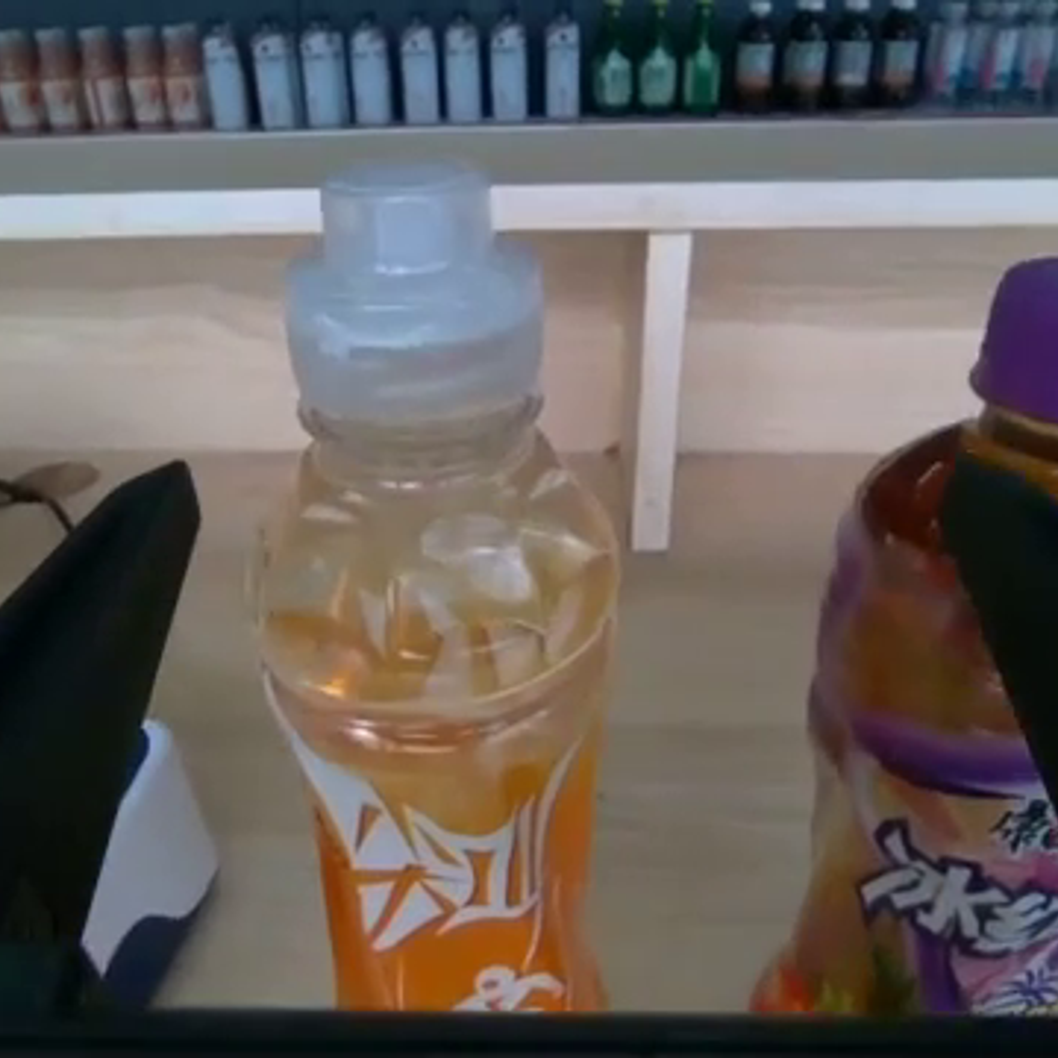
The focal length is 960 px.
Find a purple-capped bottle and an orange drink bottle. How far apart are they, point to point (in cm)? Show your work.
Purple-capped bottle: pixel (933, 747), depth ≈ 15.1 cm
Orange drink bottle: pixel (439, 677), depth ≈ 14.6 cm
Difference across the image ≈ 7.8 cm
Depth difference = 15.1 - 14.6 = 0.5 cm
Distance = √(difference across the image² + depth difference²) = √(7.8² + 0.5²) = 7.8 cm
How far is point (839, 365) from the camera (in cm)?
50.4
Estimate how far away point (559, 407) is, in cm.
54.2
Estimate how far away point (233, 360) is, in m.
0.546
